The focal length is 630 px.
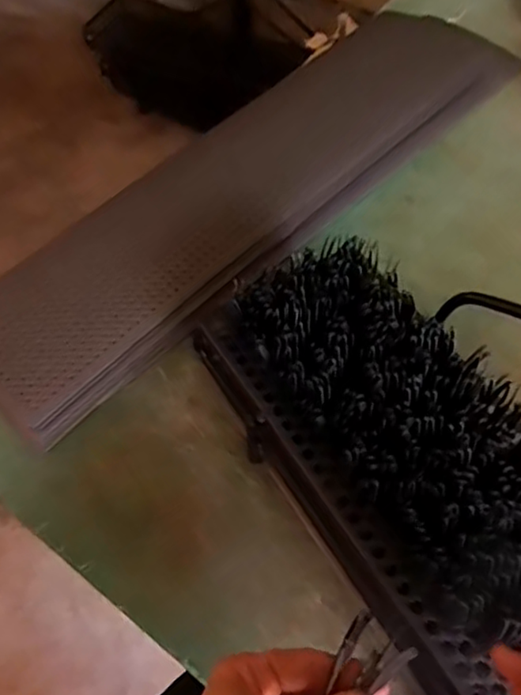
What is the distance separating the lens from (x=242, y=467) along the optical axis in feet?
1.55

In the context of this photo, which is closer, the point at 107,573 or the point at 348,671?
the point at 348,671

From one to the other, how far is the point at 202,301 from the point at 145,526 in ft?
0.63

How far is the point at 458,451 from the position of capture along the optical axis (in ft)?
1.19

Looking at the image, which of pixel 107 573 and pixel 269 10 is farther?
pixel 269 10

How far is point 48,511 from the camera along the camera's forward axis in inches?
17.61

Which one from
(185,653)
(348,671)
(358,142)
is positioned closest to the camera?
(348,671)

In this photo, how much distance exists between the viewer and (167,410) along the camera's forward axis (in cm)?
49.9

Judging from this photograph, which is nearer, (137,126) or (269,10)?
(269,10)

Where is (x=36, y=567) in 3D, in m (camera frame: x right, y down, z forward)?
(-0.358, 0.352, 0.977)

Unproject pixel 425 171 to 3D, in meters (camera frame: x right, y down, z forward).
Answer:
(0.165, -0.176, 0.645)

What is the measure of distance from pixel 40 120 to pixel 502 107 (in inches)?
46.60

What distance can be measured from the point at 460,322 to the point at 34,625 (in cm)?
79.3

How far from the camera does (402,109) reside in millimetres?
656

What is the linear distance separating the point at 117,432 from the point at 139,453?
24 millimetres

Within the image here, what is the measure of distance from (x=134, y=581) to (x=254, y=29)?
4.547ft

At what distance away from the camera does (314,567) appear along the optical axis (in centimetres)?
43.7

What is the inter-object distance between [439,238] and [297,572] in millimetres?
350

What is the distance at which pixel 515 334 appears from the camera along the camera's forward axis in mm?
547

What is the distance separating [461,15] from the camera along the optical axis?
0.81m

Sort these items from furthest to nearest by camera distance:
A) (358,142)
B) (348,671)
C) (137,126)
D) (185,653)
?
(137,126)
(358,142)
(185,653)
(348,671)

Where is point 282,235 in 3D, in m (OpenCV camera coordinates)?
(0.020, -0.102, 0.574)

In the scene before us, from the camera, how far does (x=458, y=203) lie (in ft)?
2.08
